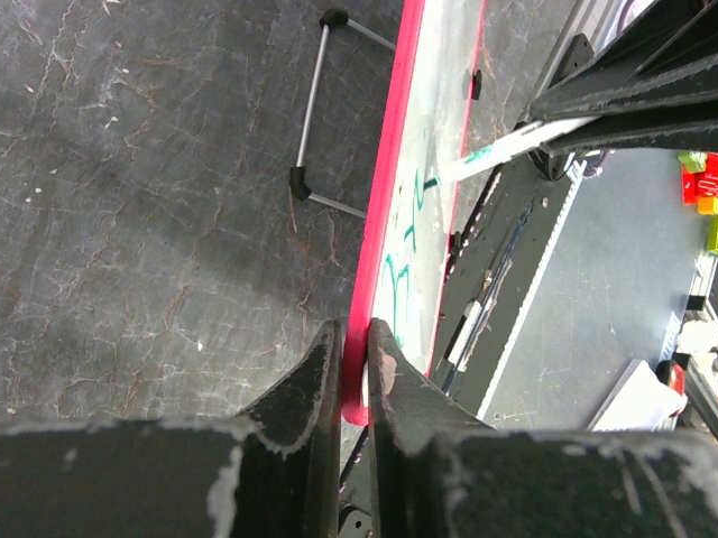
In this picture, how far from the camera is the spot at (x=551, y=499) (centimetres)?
3.1 centimetres
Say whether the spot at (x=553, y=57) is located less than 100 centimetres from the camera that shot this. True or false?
true
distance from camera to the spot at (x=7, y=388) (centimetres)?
26.2 centimetres
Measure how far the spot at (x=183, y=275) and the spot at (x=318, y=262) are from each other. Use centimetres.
10.4 centimetres
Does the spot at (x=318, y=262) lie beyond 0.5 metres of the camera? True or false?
false
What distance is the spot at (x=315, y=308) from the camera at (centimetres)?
37.9 centimetres
